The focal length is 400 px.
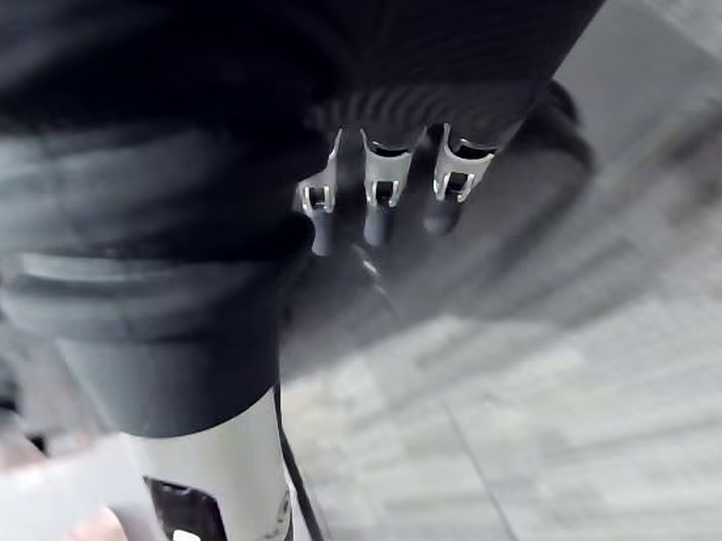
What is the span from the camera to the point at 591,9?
0.072m

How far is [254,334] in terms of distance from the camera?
0.204ft

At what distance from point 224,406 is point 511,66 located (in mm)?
82

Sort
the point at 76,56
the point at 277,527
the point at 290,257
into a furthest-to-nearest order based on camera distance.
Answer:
the point at 277,527 → the point at 290,257 → the point at 76,56

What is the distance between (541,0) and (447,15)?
0.017 metres

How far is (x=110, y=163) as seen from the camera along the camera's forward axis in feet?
0.138

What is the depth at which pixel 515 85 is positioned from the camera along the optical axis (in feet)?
0.279

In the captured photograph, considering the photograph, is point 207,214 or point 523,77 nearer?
point 207,214

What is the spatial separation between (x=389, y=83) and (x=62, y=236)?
0.057 metres

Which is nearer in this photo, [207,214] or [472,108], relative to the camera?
[207,214]

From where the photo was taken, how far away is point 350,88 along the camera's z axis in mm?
67

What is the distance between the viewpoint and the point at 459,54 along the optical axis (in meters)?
0.070

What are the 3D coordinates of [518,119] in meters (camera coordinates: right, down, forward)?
(0.042, -0.040, 0.108)

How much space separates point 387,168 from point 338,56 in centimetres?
11.6

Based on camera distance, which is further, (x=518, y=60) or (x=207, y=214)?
(x=518, y=60)

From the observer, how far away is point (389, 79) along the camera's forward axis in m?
0.071

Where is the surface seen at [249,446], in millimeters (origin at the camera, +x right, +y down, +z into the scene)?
(-20, 31, 70)

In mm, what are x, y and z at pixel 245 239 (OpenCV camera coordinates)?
(-16, -4, 54)

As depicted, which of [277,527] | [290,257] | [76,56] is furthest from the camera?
[277,527]

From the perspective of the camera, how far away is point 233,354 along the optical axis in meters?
0.060

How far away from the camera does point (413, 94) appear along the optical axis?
7.8 cm

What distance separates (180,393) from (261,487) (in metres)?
0.029
